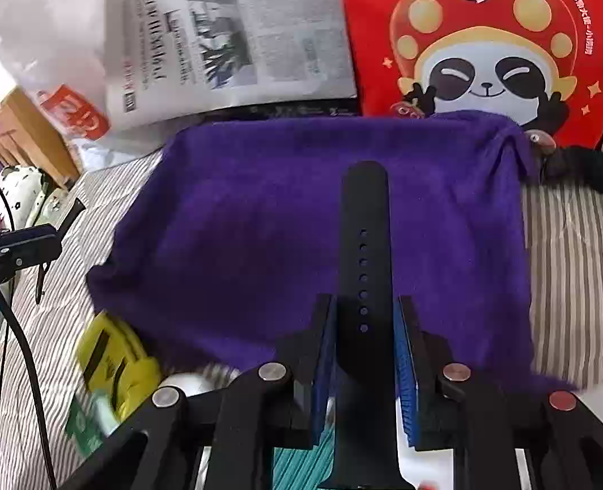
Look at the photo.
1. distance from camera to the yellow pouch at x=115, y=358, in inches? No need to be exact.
10 in
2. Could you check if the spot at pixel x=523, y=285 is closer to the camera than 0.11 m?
no
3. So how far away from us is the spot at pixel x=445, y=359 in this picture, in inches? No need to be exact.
3 in
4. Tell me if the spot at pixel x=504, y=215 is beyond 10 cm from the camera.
yes
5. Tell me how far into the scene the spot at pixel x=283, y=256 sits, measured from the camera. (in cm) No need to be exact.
27 cm
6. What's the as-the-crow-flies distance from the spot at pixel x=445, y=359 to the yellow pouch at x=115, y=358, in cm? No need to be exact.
26 cm
